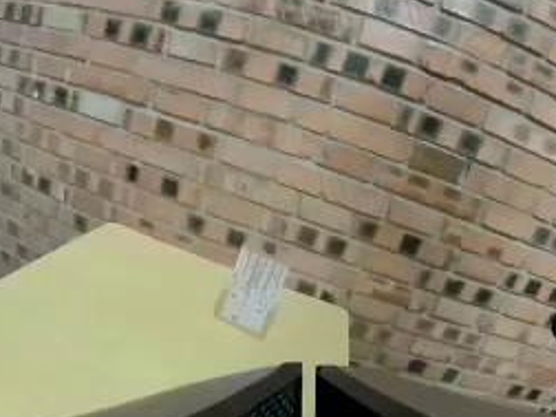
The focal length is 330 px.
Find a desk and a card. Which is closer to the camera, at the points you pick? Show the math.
Desk: at (60, 347), depth: about 38.3 cm
Card: at (252, 287), depth: about 57.5 cm
Comparison: 38.3 < 57.5
Answer: desk
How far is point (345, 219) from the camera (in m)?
0.69
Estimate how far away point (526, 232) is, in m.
0.66
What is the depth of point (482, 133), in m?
0.61
